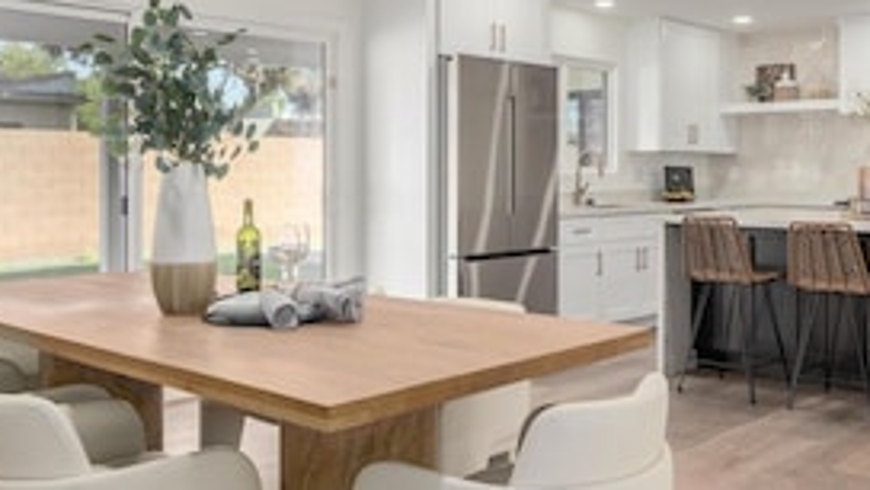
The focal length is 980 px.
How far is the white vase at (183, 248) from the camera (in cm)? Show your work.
Endpoints: (184, 161), (184, 316)
Actual span ≈ 39.3 cm
Span in the image = 316 - 161 = 155 px
Distance = focal length × actual span / span in the image = 980 × 39.3 / 155 = 248.5 cm
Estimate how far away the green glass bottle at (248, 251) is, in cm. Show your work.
Endpoints: (248, 197), (248, 292)
Actual span ≈ 26.0 cm
Span in the image = 292 - 197 = 95 px
Distance = focal length × actual span / span in the image = 980 × 26.0 / 95 = 268.2 cm
